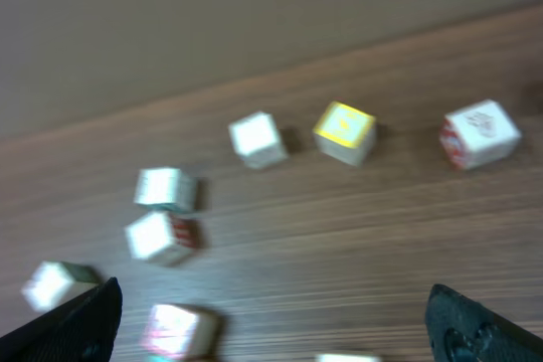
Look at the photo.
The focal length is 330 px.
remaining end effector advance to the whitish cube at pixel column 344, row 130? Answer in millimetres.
around 157 mm
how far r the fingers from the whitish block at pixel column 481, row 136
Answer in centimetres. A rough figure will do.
around 18 cm
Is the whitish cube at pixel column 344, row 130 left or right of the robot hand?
right
